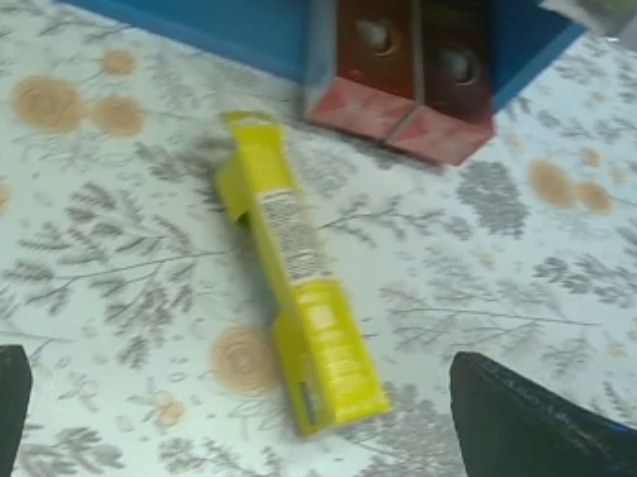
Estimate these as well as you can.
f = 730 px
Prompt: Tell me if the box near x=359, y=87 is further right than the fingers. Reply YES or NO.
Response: YES

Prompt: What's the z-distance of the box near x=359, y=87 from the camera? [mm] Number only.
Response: 429

